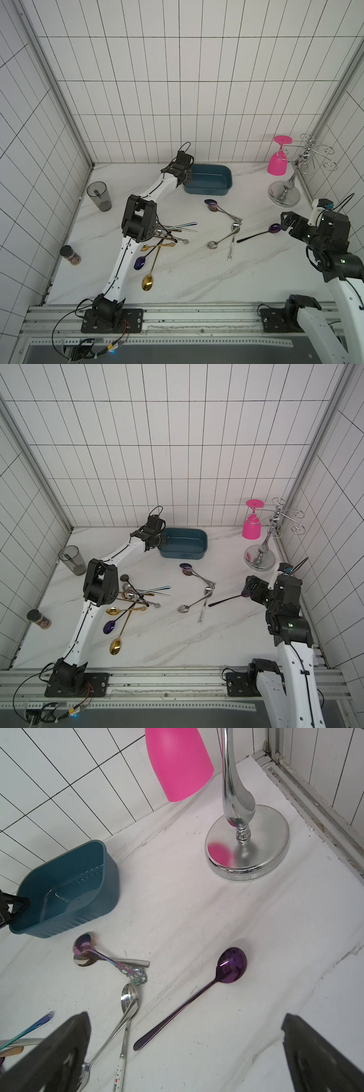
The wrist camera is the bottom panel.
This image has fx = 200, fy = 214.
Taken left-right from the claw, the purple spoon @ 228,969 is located 6 cm to the right.
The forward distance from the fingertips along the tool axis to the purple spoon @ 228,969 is 15 cm.
